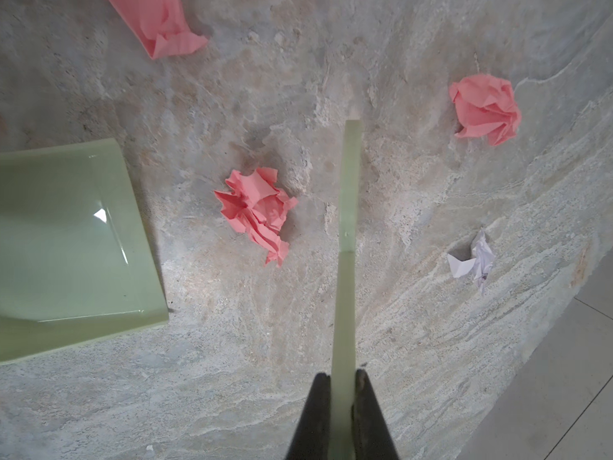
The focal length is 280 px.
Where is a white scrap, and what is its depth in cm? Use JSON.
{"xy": [480, 264], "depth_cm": 27.5}
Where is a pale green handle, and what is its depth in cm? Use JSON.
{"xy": [344, 352], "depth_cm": 8.9}
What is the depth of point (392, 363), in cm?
30.6
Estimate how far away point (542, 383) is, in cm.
40.4
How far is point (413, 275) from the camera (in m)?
0.276
